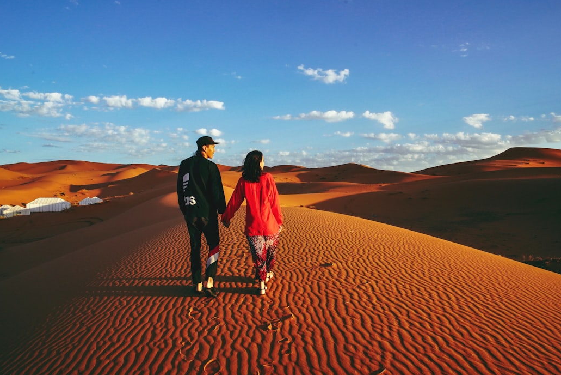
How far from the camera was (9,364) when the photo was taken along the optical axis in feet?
12.7

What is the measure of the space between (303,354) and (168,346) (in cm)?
154

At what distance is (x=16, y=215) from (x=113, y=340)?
83.2 feet

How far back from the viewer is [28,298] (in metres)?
6.25

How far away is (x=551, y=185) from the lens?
20.8m

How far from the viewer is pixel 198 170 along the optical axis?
14.7 feet

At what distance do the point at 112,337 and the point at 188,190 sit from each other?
2017 mm

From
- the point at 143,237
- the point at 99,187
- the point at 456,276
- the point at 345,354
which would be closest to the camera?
the point at 345,354

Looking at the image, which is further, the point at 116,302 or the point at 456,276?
the point at 456,276

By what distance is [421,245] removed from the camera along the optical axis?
27.6 ft

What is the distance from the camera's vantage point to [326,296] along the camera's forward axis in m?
4.81

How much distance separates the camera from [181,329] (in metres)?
4.03

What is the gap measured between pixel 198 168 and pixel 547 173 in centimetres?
4171

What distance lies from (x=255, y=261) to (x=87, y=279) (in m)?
3.95

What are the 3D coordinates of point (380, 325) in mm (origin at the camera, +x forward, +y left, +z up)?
(4008, -1227, -1693)

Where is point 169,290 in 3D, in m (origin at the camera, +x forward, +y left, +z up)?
(5.21, 1.76, -1.64)

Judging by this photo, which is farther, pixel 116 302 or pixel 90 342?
pixel 116 302

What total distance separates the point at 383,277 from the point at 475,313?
1.47 metres

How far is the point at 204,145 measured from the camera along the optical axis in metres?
4.58

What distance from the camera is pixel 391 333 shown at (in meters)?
3.85

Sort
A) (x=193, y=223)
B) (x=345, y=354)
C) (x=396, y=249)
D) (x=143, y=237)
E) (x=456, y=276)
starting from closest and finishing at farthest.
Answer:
(x=345, y=354) → (x=193, y=223) → (x=456, y=276) → (x=396, y=249) → (x=143, y=237)

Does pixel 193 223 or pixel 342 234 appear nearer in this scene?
pixel 193 223

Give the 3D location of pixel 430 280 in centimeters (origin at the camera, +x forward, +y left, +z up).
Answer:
(563, -259, -160)
